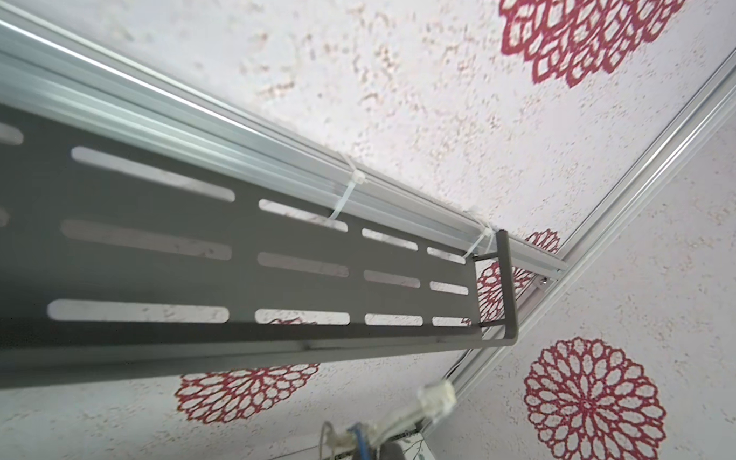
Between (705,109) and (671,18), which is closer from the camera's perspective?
(671,18)

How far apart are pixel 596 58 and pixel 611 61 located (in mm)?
28

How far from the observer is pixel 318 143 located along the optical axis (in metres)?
0.264

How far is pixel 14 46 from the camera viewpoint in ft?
0.489

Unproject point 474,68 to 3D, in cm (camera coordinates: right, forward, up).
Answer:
(8.5, 29.3, 11.9)

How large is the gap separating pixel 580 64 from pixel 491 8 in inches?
5.77

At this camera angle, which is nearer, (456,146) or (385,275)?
(385,275)

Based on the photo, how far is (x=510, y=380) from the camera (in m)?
0.667

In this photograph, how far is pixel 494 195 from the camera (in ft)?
1.370

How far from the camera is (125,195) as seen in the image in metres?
0.173

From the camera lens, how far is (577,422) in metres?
0.575

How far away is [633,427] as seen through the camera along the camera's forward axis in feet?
1.706

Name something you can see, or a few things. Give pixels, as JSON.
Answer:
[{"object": "string lights", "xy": [370, 439]}]

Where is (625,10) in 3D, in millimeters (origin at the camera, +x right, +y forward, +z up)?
(242, 340, 191)

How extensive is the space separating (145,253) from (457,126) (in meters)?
0.253

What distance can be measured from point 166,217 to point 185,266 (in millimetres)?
24

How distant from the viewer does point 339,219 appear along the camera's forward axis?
0.270 m

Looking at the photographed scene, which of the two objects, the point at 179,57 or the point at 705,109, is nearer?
the point at 179,57
